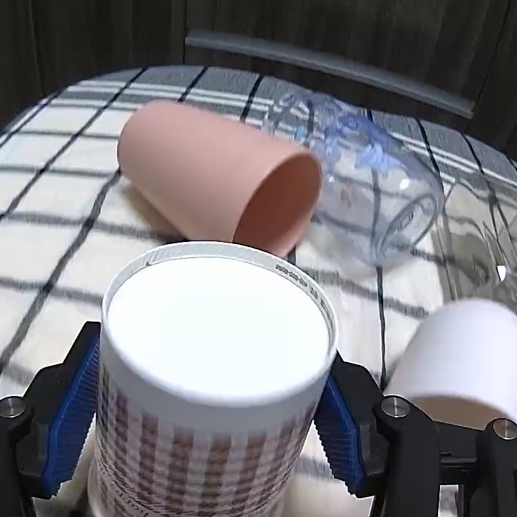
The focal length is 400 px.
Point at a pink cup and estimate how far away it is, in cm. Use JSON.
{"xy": [219, 178], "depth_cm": 17.7}
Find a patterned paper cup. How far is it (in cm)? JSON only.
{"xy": [219, 339], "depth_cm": 7.7}
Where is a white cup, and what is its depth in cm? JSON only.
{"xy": [467, 363], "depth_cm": 10.9}
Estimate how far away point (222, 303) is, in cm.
8.5
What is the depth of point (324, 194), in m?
0.212
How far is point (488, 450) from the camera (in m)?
0.055
